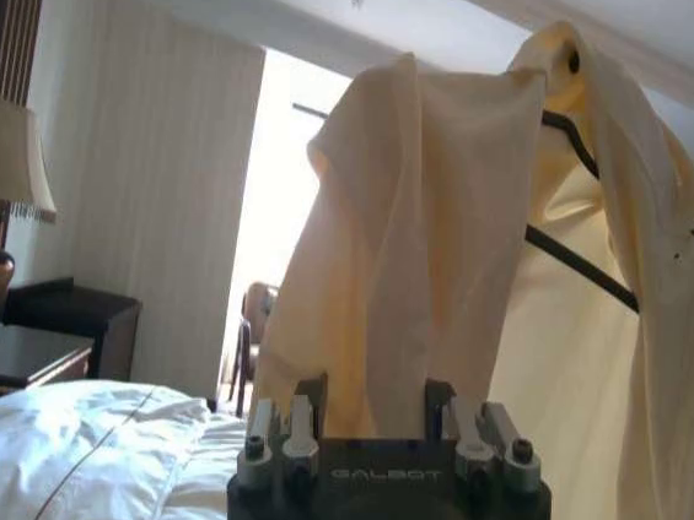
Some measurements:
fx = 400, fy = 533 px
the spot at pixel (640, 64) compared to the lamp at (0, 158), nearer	lamp at (0, 158)
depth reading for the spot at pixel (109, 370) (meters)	2.5
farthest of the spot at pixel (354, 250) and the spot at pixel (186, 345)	spot at pixel (186, 345)
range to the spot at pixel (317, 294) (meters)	0.2
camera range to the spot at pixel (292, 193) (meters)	4.5
